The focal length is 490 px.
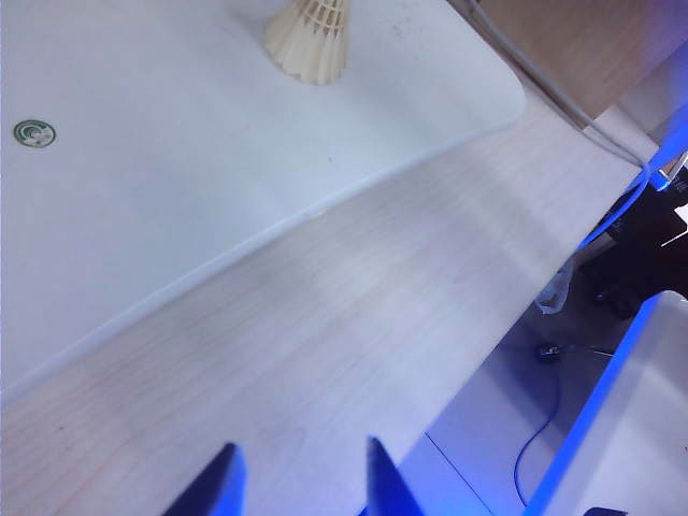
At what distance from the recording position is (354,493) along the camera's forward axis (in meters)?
0.289

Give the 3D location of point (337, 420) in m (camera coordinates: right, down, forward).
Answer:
(-0.010, 0.101, 0.306)

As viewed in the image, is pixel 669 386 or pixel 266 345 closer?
pixel 266 345

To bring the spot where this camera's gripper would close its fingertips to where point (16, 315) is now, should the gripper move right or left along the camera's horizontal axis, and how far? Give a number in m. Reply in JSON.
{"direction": "left", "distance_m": 0.132}

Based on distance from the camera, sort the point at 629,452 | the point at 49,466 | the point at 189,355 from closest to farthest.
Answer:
the point at 49,466 < the point at 189,355 < the point at 629,452

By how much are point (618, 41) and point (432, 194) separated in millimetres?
306

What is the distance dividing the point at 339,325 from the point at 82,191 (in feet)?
0.578

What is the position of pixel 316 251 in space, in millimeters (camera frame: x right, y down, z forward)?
(-27, -6, 360)

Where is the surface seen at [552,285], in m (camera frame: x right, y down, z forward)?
(0.610, 0.080, 1.501)

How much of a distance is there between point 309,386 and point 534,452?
1.146 m

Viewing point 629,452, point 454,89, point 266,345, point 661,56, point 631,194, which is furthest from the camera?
point 631,194

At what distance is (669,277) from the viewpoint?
5.155ft

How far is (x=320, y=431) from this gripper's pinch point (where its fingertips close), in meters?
0.214

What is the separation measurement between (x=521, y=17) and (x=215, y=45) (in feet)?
1.345

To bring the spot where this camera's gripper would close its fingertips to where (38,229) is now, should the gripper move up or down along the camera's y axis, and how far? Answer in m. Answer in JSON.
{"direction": "up", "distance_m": 0.052}

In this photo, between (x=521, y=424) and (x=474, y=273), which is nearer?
(x=474, y=273)

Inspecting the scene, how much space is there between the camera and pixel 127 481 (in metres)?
0.245

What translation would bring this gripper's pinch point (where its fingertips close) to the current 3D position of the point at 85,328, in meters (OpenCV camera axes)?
(-0.107, -0.008, 0.119)

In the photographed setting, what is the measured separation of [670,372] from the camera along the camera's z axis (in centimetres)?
43.9

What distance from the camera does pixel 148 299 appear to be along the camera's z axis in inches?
9.12

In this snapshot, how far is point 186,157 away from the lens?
277mm

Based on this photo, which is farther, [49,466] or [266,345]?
[266,345]

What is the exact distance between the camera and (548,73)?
0.603 meters

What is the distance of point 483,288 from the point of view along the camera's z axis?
0.416m

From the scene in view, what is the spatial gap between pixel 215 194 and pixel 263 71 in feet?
0.369

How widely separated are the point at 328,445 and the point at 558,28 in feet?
1.734

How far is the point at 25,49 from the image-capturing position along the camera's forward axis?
26.5 cm
